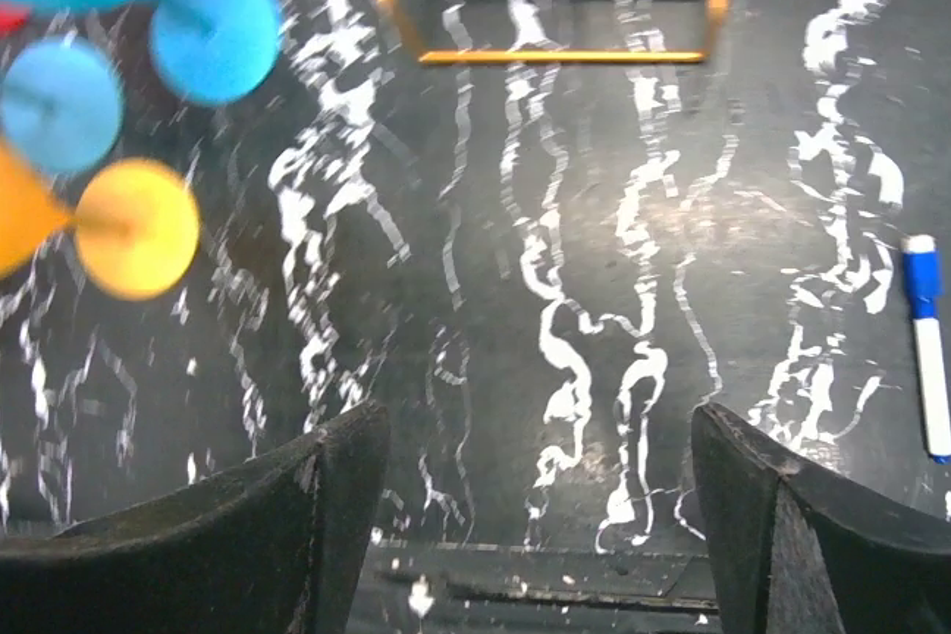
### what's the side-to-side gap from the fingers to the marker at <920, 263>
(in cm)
right 18

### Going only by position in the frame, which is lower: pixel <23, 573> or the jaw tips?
pixel <23, 573>

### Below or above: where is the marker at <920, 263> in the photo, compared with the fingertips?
above

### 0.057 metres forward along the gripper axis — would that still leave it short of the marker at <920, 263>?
yes

